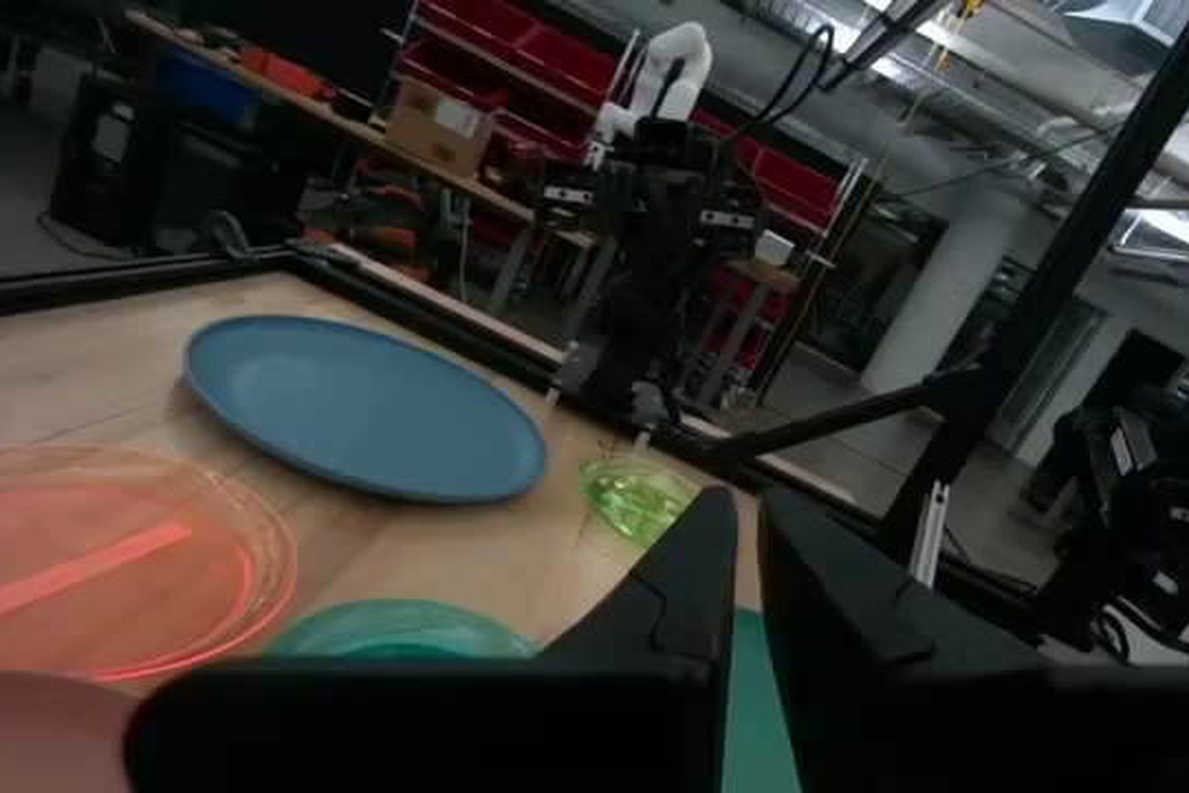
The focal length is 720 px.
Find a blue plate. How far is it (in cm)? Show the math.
Position in the image: (379, 417)
Edges: (187, 347), (541, 473)
Apparent size = √((541 - 187)² + (473 - 347)²) = 376 px
Real size ≈ 26.4 cm
Depth = focal length × real size / apparent size = 720 × 26.4 / 376 = 50.6 cm
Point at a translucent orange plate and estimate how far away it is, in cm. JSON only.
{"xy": [139, 560], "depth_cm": 32.7}
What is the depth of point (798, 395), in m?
4.65
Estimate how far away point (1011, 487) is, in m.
4.79
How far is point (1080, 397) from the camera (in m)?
4.73
